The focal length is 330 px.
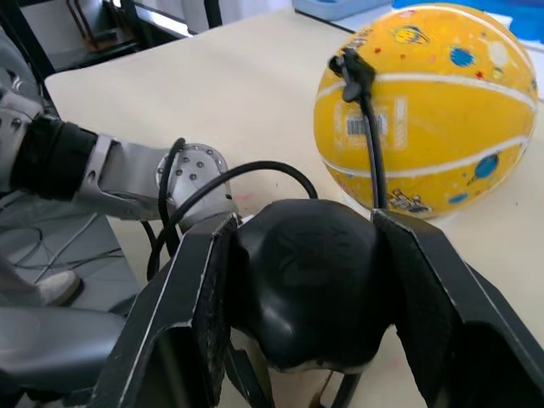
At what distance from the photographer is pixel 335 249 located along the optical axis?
0.253 ft

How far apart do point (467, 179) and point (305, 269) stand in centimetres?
20.7

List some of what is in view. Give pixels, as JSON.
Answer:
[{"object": "needle", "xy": [350, 67]}]

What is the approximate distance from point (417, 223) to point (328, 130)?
0.19 m

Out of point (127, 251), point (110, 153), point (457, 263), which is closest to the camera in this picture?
point (457, 263)

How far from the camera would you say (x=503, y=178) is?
9.74 inches

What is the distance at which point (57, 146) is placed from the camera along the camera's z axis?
0.23 metres

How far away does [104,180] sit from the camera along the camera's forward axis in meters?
0.25

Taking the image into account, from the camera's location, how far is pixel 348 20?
2.238ft

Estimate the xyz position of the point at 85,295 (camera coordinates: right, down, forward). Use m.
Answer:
(-0.627, 0.311, 1.108)

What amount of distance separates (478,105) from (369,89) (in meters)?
0.07

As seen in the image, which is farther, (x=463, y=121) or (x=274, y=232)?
(x=463, y=121)

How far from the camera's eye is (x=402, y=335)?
0.08 meters

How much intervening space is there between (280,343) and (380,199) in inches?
5.09

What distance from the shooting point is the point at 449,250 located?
0.07 meters

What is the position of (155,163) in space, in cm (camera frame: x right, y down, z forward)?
(-9.4, -3.1, 26.6)

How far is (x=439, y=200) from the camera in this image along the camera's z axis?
0.24m

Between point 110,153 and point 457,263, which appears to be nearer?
point 457,263
